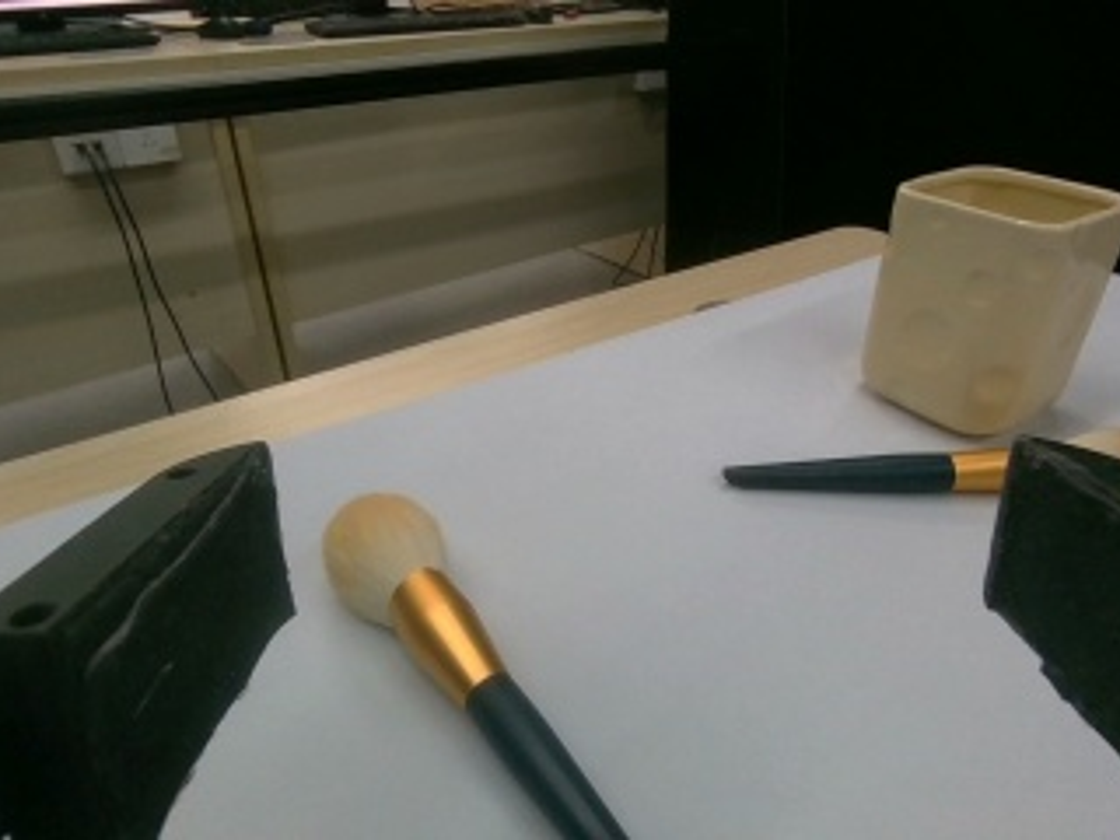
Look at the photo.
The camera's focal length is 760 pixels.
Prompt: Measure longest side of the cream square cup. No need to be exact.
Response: 13cm

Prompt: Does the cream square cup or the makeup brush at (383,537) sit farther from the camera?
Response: The cream square cup

